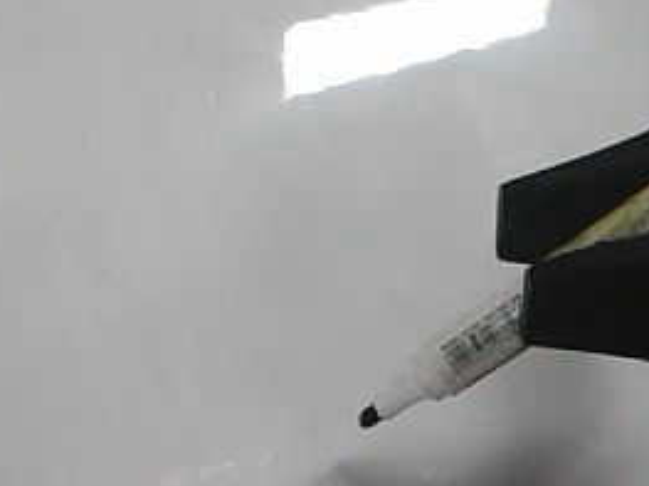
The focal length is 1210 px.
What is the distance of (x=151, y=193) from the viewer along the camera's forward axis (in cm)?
31.1

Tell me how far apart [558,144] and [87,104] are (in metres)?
0.182

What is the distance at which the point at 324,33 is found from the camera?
0.376 metres

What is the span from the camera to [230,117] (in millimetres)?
338

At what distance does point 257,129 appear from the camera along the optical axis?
0.342 metres

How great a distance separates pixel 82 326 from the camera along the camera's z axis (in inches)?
11.14

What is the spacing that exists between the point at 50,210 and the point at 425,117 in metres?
0.141

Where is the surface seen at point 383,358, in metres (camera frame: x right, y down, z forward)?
(0.016, 0.032, 0.333)

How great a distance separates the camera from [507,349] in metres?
0.280

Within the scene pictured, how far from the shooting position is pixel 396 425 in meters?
0.326

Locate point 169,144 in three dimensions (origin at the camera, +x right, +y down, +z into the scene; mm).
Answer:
(-40, -26, 321)

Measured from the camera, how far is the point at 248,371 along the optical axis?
1.001ft

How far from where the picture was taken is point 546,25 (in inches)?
17.72

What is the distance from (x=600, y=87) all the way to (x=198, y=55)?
0.589 ft

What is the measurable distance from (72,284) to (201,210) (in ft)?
0.148

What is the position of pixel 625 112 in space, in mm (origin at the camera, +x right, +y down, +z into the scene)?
(114, -49, 457)

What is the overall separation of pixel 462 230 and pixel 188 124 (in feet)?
0.317
